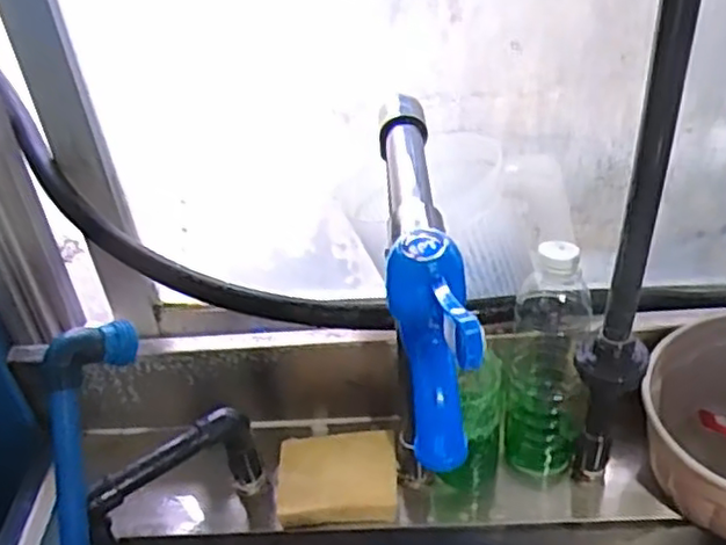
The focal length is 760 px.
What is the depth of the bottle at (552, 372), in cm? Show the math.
Edges: (557, 239), (539, 476)
True size ≈ 19.5 cm
Apparent size = √((557 − 539)² + (476 − 239)²) = 238 px
Depth = focal length × true size ÷ apparent size = 760 × 19.5 ÷ 238 = 62.3 cm
